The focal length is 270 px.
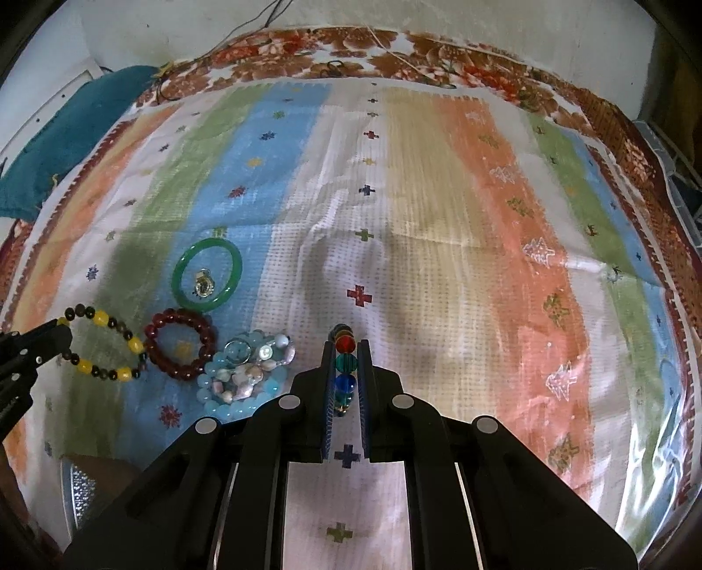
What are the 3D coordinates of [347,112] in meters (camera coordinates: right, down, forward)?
(-0.004, -0.262, 0.344)

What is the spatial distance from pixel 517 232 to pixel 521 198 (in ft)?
0.236

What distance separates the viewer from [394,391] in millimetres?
87

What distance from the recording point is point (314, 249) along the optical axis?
224 millimetres

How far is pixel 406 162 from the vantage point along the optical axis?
285mm

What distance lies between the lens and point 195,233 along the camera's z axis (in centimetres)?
24.2

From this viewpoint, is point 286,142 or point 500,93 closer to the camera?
point 286,142

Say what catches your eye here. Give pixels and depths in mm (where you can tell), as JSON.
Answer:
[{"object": "multicoloured glass-bead bracelet", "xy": [345, 362]}, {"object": "striped cloth", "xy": [439, 219], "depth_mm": 242}]

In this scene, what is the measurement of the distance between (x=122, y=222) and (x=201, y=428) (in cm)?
34.7

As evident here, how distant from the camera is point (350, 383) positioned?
119 mm

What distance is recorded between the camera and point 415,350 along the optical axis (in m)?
0.187

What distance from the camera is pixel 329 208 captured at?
24.7cm

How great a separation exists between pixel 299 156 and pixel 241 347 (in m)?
0.228

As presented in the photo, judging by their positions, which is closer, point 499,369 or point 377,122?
point 499,369

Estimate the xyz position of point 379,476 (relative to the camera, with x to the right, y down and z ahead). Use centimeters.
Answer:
(1.8, 12.2, 14.1)

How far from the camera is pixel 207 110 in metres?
0.378

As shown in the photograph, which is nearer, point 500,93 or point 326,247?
point 326,247

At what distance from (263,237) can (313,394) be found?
18.3cm
